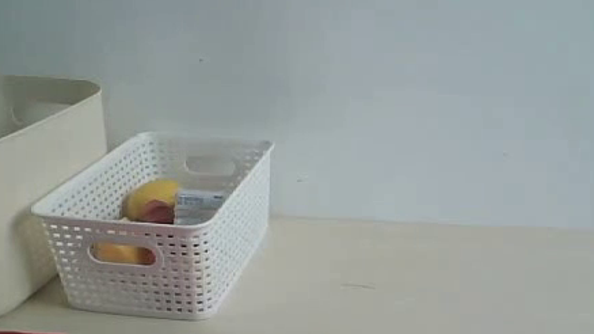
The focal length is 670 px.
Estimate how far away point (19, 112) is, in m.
0.691
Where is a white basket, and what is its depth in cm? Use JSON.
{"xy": [202, 258], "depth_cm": 51.8}
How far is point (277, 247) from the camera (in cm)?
65.9
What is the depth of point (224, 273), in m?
0.563
